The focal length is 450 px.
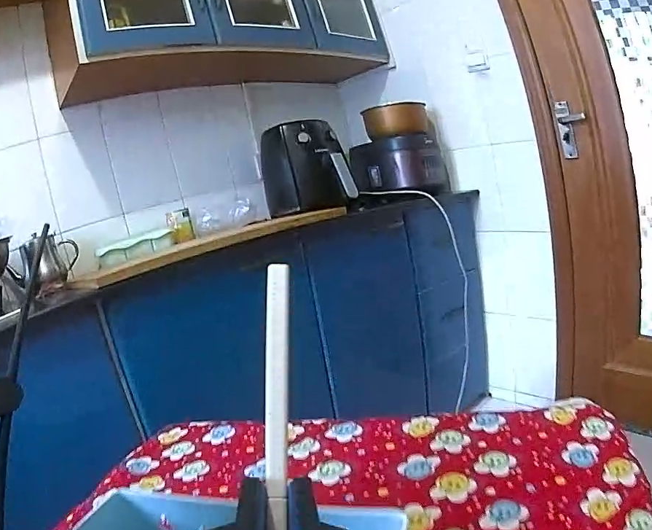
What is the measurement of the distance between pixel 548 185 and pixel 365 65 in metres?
0.780

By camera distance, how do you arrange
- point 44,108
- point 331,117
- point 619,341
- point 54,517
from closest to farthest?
point 54,517
point 44,108
point 619,341
point 331,117

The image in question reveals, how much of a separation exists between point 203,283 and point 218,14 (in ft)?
2.649

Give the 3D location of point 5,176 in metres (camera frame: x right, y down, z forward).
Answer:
(-0.855, -0.306, 0.994)

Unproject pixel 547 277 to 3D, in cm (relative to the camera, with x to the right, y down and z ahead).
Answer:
(74.1, 0.3, 137.6)

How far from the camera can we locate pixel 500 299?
5.005 feet

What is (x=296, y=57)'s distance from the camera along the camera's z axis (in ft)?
4.415

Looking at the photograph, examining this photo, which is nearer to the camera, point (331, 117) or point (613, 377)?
point (613, 377)

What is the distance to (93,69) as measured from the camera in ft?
3.096

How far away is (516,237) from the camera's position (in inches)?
56.26

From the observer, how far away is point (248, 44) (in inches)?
45.83

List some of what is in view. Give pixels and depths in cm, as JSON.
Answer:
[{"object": "red flowered cloth", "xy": [527, 514], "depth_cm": 28.8}]

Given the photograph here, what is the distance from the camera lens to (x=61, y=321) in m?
0.662

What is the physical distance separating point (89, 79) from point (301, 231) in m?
0.693

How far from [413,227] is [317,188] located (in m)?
0.292

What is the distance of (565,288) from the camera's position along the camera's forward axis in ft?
4.336

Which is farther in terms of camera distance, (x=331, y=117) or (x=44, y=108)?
(x=331, y=117)

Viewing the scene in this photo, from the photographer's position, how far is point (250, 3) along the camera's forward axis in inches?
46.36
